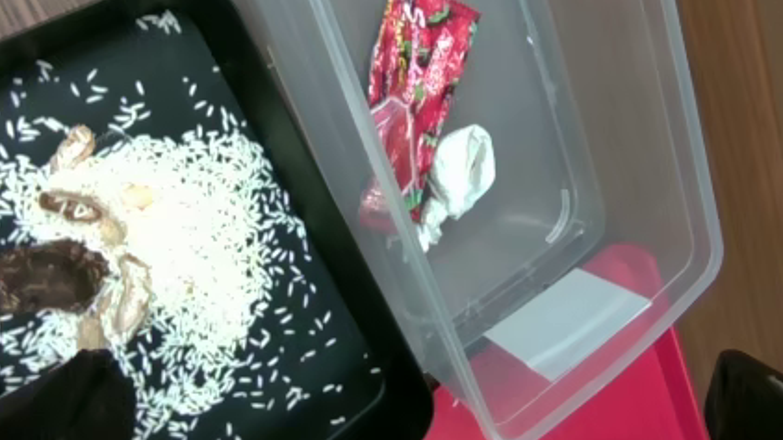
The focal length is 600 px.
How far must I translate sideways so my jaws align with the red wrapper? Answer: 0.5 cm right
